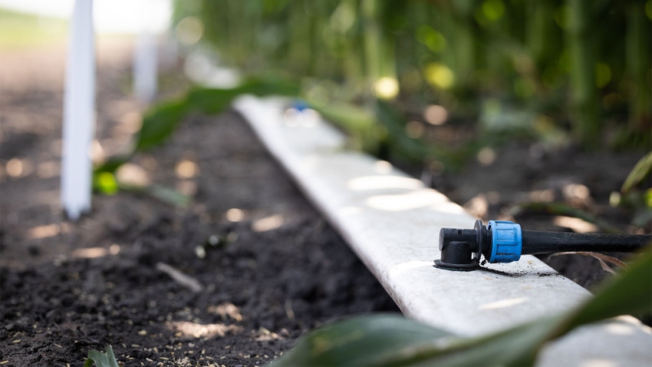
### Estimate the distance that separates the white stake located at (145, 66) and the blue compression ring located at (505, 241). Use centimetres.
213.8 cm.

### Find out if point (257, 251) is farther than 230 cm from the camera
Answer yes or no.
No.

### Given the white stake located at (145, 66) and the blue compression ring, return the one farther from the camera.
The white stake.

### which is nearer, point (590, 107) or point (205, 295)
Point (205, 295).

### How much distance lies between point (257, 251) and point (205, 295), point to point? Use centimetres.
14.4 cm.

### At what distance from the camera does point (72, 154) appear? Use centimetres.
112.1 cm.

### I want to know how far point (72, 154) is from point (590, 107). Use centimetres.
68.3 cm.

